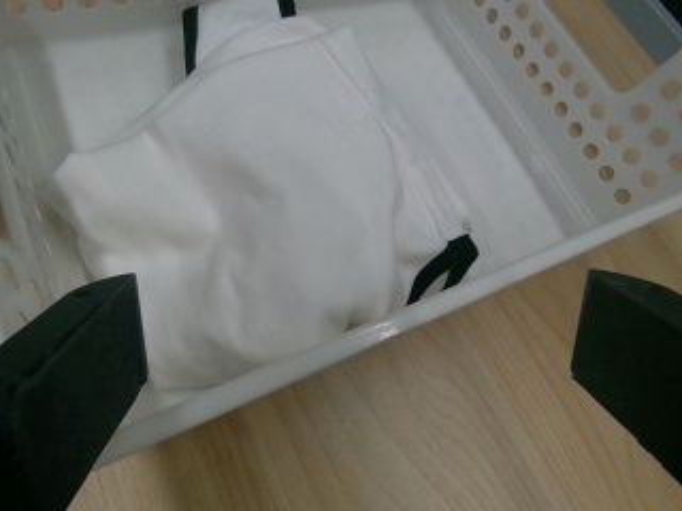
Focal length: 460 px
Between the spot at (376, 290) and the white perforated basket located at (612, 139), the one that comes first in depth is the spot at (376, 290).
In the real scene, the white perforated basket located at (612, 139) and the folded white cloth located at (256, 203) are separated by 201 millimetres, point to point.
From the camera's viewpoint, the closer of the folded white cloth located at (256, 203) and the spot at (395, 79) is the folded white cloth located at (256, 203).
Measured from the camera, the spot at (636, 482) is 216 millimetres away.
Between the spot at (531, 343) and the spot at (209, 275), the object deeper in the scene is the spot at (531, 343).
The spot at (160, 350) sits 163 millimetres from the camera.
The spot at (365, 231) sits 168 millimetres from the camera.
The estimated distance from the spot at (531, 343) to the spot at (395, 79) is 167 millimetres.
